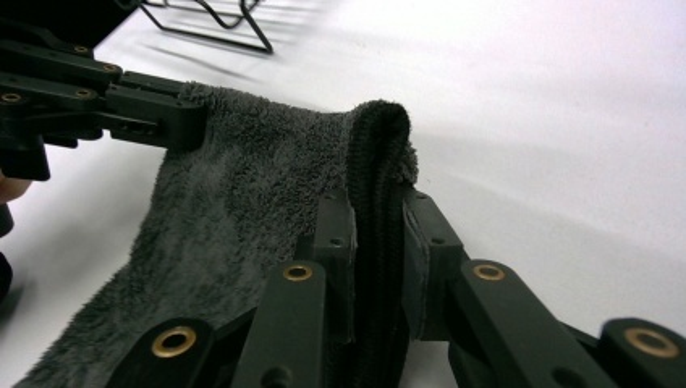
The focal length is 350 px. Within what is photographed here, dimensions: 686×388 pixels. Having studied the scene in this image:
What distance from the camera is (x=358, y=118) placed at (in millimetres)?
95

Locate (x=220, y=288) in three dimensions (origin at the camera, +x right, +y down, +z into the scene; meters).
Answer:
(-0.049, 0.038, 0.140)

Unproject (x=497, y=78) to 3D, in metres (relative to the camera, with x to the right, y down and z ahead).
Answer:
(0.075, -0.056, 0.170)

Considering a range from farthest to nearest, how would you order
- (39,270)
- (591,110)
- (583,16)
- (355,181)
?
(39,270) → (583,16) → (591,110) → (355,181)

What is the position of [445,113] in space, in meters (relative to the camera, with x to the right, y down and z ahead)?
(0.050, -0.039, 0.170)

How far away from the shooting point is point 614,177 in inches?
4.99

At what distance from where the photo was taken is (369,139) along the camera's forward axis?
0.095 m

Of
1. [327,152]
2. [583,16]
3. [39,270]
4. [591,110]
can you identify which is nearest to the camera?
[327,152]

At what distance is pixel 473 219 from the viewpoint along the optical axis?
0.139 meters

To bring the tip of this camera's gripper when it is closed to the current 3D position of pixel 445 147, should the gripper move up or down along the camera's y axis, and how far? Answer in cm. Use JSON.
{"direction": "up", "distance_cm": 2.7}

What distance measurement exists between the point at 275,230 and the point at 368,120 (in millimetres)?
62

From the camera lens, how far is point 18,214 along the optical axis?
286 mm

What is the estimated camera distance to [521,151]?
14.6 cm

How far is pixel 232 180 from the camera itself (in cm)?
16.1

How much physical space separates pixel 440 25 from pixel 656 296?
0.169 meters

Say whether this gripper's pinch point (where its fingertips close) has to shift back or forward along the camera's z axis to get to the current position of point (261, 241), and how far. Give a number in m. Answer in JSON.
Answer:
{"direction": "forward", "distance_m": 0.026}

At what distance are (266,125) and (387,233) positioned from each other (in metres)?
0.086

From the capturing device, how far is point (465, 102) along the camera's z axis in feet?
0.558

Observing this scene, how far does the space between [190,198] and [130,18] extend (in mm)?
404

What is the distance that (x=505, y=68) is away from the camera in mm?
171

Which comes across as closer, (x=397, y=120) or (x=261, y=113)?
(x=397, y=120)

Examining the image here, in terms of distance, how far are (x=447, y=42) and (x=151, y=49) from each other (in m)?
0.314

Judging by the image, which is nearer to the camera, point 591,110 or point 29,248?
point 591,110

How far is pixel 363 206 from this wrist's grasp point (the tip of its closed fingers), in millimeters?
20

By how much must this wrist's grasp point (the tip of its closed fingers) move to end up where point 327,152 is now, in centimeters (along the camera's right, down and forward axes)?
(-1.4, -2.0, 0.7)

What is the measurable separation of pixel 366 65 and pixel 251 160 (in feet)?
0.329

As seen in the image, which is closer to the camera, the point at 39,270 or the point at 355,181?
the point at 355,181
